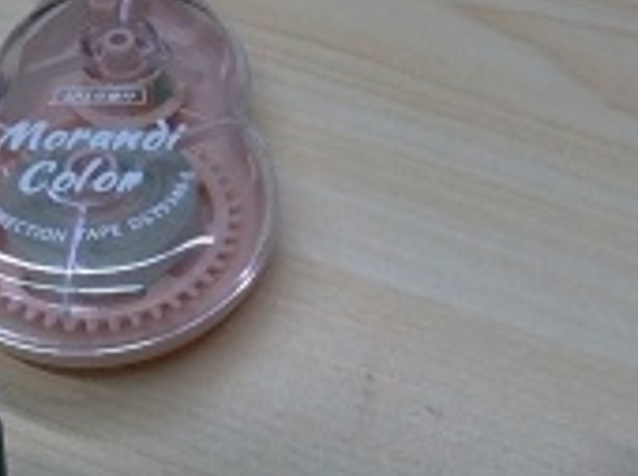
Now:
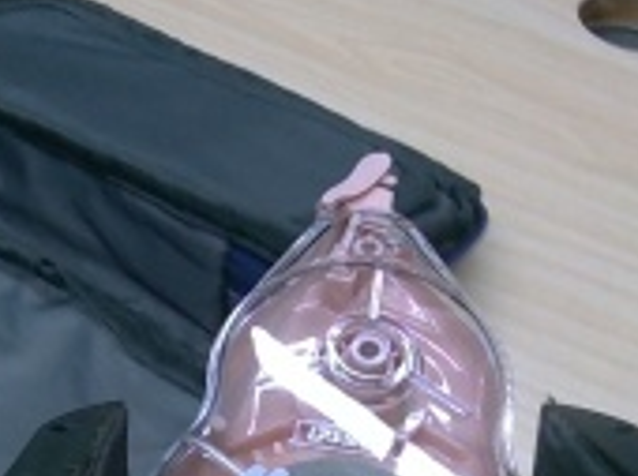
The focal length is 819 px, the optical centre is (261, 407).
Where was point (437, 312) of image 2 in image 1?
moved
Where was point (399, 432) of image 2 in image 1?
moved
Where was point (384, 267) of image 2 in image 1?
moved
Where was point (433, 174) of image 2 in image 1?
out of view
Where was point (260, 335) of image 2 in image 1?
moved
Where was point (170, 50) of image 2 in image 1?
out of view
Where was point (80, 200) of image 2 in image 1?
out of view
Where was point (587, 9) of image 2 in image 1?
out of view
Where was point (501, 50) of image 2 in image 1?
out of view
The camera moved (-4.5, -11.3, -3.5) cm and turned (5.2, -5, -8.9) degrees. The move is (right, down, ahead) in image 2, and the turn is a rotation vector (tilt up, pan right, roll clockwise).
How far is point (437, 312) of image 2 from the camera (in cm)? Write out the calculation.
In image 1: it moved, so can't triangulate
Depth by eye ≈ 9.2 cm
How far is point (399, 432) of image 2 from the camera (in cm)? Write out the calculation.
In image 1: it moved, so can't triangulate
Depth by eye ≈ 8.4 cm
